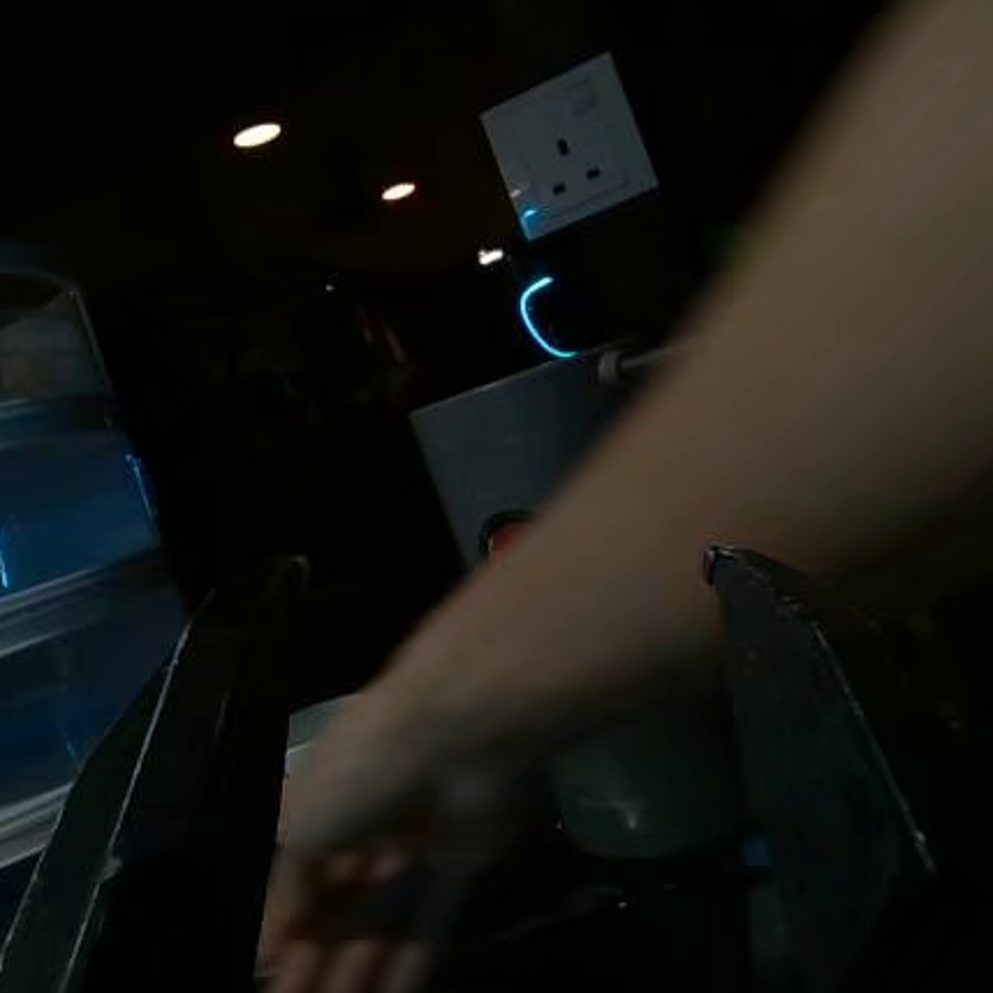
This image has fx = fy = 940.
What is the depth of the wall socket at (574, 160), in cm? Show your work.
Real span ≈ 9.0 cm
Endpoints: (542, 84), (596, 212)
Span in the image = √((596 − 542)² + (212 − 84)²) = 139 px
Depth = focal length × real span / span in the image = 940 × 9.0 / 139 = 60.9 cm
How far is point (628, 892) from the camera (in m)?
0.419
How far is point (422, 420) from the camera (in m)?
0.472
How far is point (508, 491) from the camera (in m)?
0.446
